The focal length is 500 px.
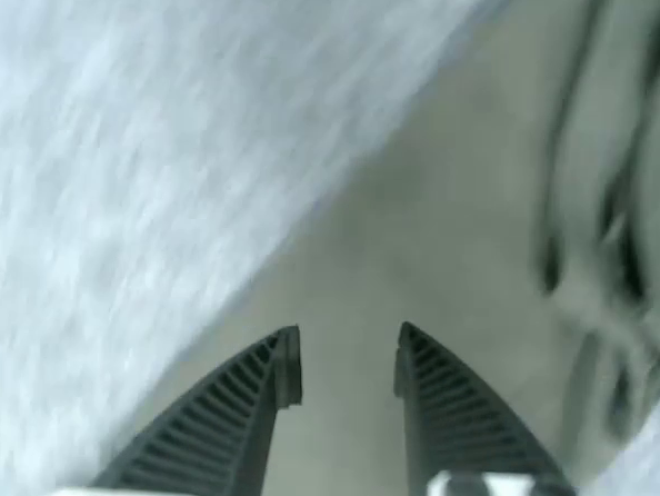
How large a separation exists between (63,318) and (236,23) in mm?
137

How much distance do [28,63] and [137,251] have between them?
81 mm

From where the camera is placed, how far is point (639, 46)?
0.588 feet

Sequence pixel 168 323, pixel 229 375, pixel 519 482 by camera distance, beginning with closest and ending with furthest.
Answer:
pixel 519 482 → pixel 229 375 → pixel 168 323

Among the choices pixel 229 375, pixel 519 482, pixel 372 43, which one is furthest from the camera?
pixel 372 43

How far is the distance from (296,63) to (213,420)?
0.449 feet

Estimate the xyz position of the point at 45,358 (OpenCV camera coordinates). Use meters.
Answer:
(-0.121, 0.047, 0.214)

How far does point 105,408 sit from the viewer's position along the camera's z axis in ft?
0.711

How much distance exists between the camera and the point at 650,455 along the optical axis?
0.208m

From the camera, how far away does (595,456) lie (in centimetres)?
21.0

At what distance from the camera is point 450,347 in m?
0.203

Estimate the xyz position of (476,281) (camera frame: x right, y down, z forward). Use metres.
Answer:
(0.058, 0.013, 0.198)

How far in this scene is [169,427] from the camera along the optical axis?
0.093 m

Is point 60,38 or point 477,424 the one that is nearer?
point 477,424

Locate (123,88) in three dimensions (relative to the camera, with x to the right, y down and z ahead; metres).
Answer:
(-0.078, -0.061, 0.192)

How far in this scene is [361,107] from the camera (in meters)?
0.188

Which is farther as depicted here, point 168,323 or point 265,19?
point 168,323

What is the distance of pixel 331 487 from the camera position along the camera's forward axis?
21.8cm

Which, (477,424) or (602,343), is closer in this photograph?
(477,424)

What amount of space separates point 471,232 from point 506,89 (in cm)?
5.4

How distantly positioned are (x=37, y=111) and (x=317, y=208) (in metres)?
0.114

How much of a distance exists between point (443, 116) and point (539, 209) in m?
0.051

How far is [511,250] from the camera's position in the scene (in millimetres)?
195
